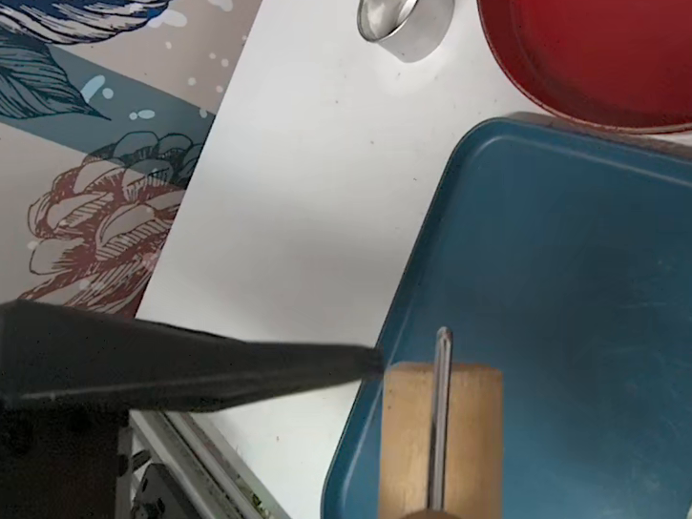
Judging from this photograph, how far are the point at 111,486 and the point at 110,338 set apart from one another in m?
0.050

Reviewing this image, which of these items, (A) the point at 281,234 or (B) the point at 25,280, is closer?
(A) the point at 281,234

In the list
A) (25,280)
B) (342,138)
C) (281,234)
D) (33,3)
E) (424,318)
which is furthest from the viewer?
(25,280)

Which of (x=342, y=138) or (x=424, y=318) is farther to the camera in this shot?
(x=342, y=138)

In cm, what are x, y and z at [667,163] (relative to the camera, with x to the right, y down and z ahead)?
(16.2, -4.5, 29.6)

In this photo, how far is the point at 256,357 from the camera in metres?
0.150

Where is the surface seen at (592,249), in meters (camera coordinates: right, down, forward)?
(0.131, -0.005, 0.320)

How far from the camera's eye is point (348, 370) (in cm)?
15.1

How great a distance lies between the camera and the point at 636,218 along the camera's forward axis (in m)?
0.303

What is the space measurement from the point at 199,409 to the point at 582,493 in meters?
0.212

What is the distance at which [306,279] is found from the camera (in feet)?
1.699

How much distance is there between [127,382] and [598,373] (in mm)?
230

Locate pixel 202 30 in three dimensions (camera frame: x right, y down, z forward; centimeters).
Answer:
(-15.2, -24.3, 75.1)

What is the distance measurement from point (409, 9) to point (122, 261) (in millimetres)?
466

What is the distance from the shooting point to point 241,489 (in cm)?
52.8

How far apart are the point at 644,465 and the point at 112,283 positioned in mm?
641

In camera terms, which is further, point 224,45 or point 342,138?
point 224,45

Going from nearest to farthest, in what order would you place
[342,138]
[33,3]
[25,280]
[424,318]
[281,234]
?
[424,318]
[342,138]
[281,234]
[33,3]
[25,280]

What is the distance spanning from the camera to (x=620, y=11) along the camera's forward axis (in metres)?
0.339

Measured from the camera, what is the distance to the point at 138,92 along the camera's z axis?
0.739 metres

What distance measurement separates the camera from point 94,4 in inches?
27.32

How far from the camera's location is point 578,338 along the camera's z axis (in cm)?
31.6

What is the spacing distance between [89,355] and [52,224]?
0.634 meters
